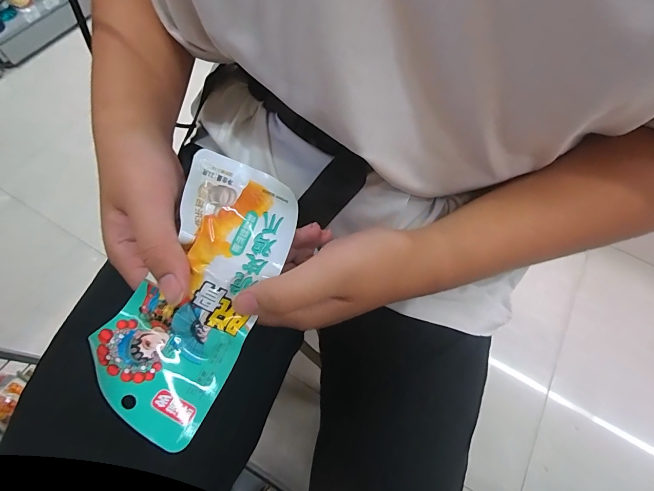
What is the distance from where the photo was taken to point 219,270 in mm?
220

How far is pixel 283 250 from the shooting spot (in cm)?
23.3

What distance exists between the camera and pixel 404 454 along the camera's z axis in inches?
15.56

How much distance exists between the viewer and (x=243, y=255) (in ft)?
0.75

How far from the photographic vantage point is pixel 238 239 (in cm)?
23.2

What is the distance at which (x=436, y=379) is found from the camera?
0.41 m

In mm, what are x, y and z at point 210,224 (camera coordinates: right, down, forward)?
(-74, -13, 229)

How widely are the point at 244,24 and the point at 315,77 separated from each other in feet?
0.21

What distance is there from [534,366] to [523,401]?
0.10 metres

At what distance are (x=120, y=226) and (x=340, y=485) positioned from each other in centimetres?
35.9

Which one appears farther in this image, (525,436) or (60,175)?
(60,175)

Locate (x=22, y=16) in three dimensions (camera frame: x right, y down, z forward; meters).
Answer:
(-1.041, -0.784, 1.230)

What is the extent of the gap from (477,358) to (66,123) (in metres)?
1.58

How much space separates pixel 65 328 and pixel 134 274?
4.53 inches

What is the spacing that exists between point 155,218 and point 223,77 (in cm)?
19.1

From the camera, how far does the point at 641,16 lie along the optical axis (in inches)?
5.46

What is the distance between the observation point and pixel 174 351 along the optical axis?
215 millimetres

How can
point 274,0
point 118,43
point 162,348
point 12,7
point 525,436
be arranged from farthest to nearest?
point 12,7
point 525,436
point 118,43
point 162,348
point 274,0

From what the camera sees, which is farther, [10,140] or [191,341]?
[10,140]

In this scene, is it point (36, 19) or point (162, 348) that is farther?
point (36, 19)

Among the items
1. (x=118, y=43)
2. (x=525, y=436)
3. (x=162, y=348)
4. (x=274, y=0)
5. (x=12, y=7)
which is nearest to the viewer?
(x=274, y=0)

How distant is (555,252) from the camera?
25.1 centimetres

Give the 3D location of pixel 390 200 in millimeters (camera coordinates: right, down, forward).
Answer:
(50, -35, 282)
